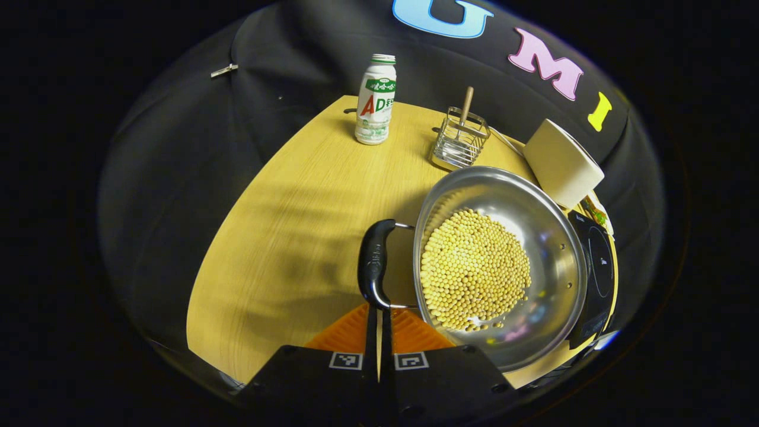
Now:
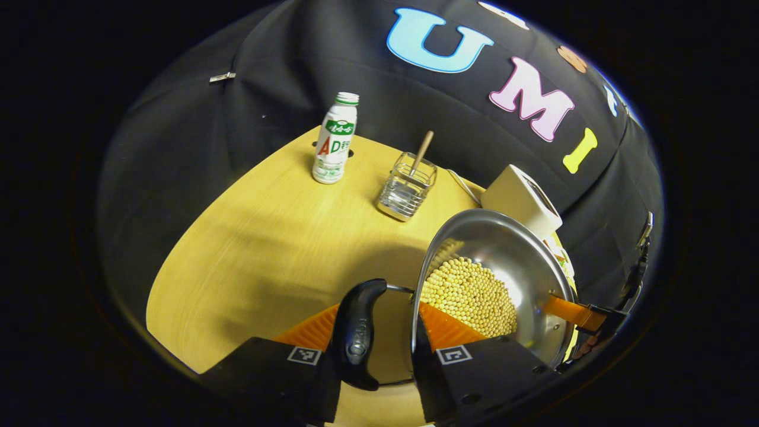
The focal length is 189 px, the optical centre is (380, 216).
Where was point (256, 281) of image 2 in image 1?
[319, 255]
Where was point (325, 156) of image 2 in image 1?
[370, 116]
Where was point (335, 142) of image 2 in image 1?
[380, 100]
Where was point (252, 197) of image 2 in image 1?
[295, 167]
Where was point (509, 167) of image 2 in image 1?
[546, 121]
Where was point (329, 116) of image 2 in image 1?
[369, 76]
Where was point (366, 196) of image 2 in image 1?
[416, 152]
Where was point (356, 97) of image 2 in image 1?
[392, 57]
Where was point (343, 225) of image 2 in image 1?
[403, 184]
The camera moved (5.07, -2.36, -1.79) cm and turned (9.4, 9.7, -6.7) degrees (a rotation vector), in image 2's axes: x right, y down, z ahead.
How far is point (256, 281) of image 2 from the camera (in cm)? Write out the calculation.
Match in image 1: (319, 255)
Lens distortion: too large to triangulate
Depth ≈ 18.8 cm
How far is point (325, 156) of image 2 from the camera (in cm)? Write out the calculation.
Match in image 1: (370, 116)
Lens distortion: too large to triangulate
Depth ≈ 30.5 cm
